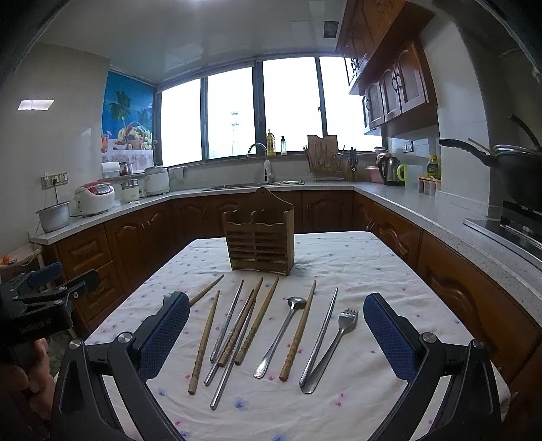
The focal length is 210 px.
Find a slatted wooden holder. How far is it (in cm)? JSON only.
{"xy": [258, 230], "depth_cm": 44.2}
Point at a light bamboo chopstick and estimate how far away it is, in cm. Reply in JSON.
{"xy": [288, 362], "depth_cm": 22.7}
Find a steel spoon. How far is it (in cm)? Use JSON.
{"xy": [296, 304], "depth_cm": 34.4}
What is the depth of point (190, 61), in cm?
161.2
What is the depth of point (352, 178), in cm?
166.7
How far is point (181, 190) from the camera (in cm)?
199.6
